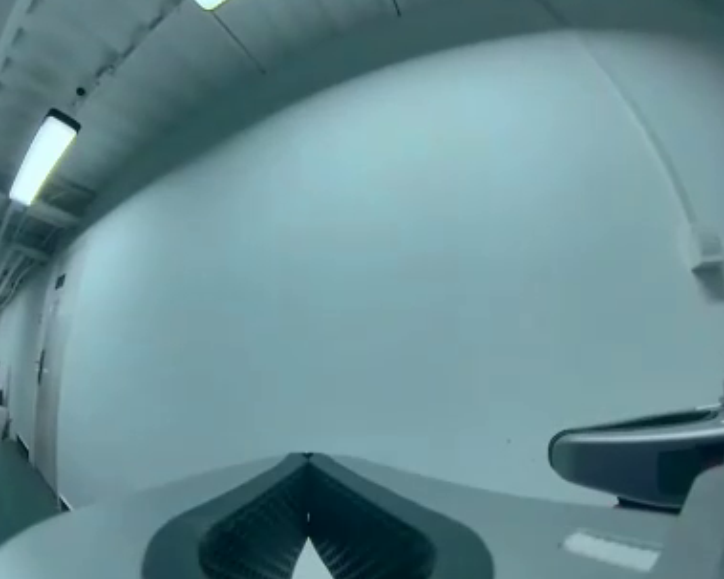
For this image, determine the depth of the surface at (188, 255). Answer: Roughly 1.047 meters.
At what distance from the camera does the surface at (58, 167) appear? Answer: Roughly 1.477 meters.
How long would a straight line from the surface at (407, 211) to the surface at (165, 239) be? Answer: Roughly 1.119 meters.
camera to the surface at (356, 56) distance pls Answer: Roughly 1.045 meters.
